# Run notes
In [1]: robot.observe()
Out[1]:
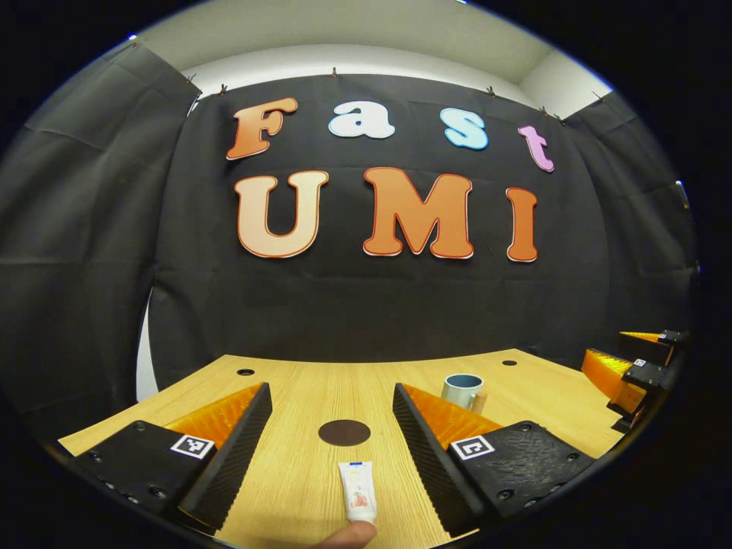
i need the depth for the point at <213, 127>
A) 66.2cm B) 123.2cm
A

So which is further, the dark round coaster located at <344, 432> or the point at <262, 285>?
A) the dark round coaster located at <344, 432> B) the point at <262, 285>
B

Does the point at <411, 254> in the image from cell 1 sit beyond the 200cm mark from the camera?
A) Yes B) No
B

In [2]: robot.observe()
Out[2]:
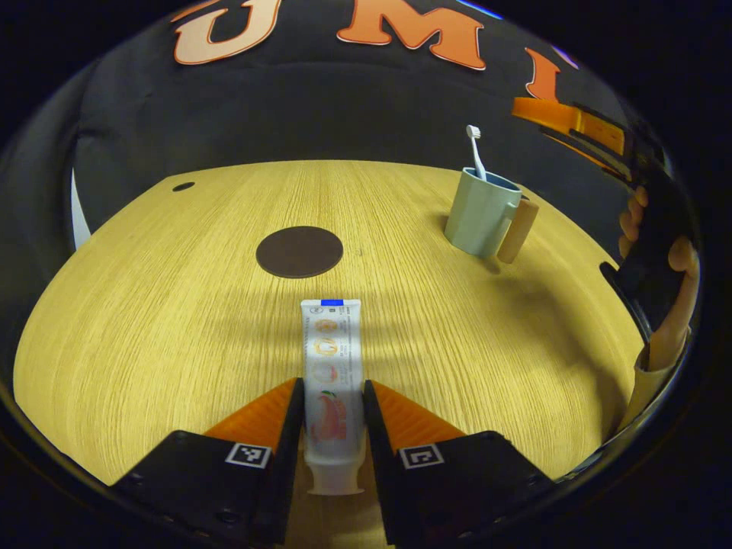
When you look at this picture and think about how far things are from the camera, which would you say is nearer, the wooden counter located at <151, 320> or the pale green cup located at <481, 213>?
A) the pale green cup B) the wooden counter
B

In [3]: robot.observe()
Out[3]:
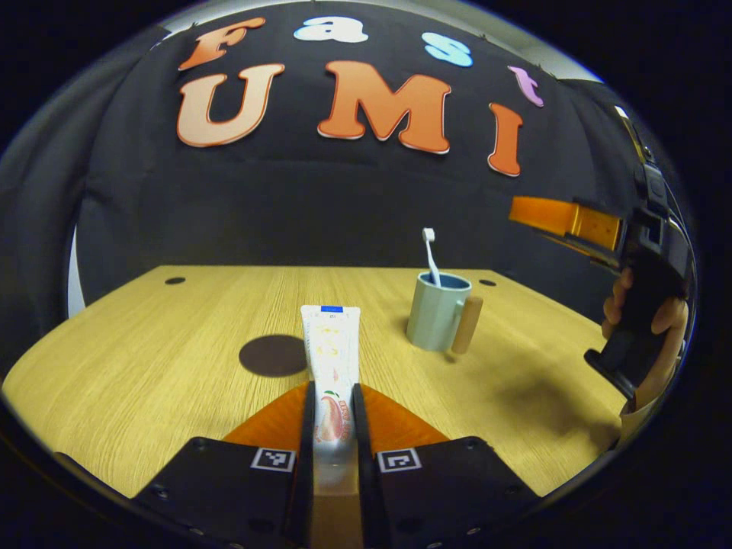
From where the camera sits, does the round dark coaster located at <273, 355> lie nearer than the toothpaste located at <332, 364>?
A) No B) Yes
A

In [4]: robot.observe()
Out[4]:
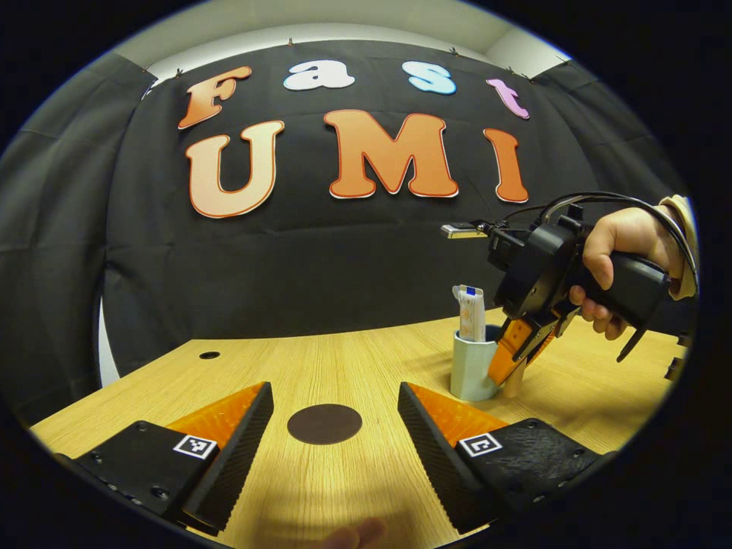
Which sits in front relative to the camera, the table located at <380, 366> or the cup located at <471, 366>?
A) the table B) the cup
B

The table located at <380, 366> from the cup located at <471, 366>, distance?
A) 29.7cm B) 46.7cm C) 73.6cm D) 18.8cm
D

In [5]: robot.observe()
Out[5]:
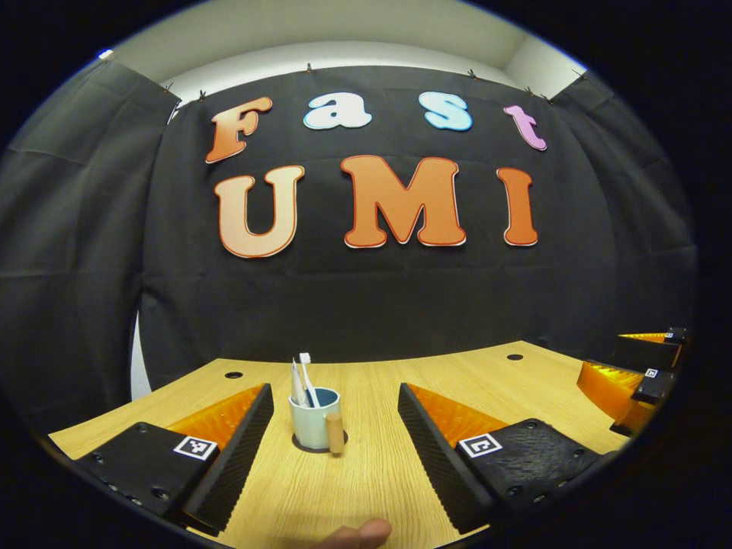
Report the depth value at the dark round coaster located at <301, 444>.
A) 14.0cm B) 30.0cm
B

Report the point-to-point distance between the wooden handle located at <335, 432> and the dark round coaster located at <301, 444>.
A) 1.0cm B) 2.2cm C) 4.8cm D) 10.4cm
D

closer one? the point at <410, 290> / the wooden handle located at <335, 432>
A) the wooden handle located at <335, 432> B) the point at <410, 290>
A

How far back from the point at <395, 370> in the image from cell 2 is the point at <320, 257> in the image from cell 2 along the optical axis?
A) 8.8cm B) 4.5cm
A

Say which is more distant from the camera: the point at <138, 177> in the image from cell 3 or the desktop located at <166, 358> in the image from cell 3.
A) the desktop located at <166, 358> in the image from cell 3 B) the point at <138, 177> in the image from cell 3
B

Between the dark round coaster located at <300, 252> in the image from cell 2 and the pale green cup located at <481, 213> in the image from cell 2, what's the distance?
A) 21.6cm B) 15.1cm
A

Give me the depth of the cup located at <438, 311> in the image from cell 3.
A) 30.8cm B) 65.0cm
A

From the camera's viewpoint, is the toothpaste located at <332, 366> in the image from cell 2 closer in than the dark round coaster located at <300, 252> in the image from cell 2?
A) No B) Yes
B

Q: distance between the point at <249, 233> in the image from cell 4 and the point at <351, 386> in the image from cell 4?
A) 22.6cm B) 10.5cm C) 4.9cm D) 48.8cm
D

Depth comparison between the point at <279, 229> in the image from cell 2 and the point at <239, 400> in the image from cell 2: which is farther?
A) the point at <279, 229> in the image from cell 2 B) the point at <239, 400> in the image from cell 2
A

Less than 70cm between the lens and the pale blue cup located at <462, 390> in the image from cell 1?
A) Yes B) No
A

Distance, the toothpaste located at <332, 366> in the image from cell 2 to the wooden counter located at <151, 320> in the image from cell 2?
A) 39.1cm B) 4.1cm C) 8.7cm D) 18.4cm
D

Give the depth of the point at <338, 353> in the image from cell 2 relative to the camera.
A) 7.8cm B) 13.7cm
B

